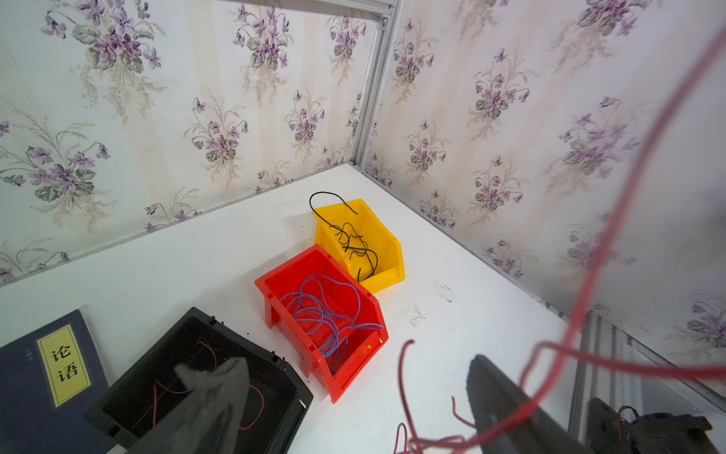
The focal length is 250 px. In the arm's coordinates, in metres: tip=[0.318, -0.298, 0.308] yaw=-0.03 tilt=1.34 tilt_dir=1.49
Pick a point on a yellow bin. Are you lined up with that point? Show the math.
Yellow bin: at (388, 252)
Where the gripper would land if lowered vertically: below the image
Gap right in the image ≈ 0.117 m
Gap up in the image ≈ 0.314 m
Image right, in the arm's axes = (cos(yaw), sin(yaw)) = (cos(-0.03), sin(-0.03)) = (1.000, -0.030)
Image up, in the arm's axes = (-sin(yaw), cos(yaw)) = (0.030, 1.000)
Move = gap right · image right + gap up · image up = 0.117 · (1.000, -0.030) + 0.314 · (0.030, 1.000) = (0.126, 0.310) m
Goal = tip + move = (0.318, -0.298) + (0.126, 0.310) = (0.444, 0.012) m
Distance to move = √(0.126² + 0.310²) = 0.335 m
Lined up (within 0.02 m)? 0.335 ≥ 0.02, so no
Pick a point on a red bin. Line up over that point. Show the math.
Red bin: at (350, 374)
Where the gripper would land if lowered vertically: below the image
Gap right in the image ≈ 0.049 m
Gap up in the image ≈ 0.100 m
Image right, in the arm's axes = (cos(yaw), sin(yaw)) = (cos(-0.03), sin(-0.03)) = (1.000, -0.030)
Image up, in the arm's axes = (-sin(yaw), cos(yaw)) = (0.030, 1.000)
Move = gap right · image right + gap up · image up = 0.049 · (1.000, -0.030) + 0.100 · (0.030, 1.000) = (0.052, 0.099) m
Goal = tip + move = (0.318, -0.298) + (0.052, 0.099) = (0.370, -0.199) m
Distance to move = √(0.052² + 0.099²) = 0.112 m
Lined up already (within 0.02 m)? 0.112 ≥ 0.02, so no
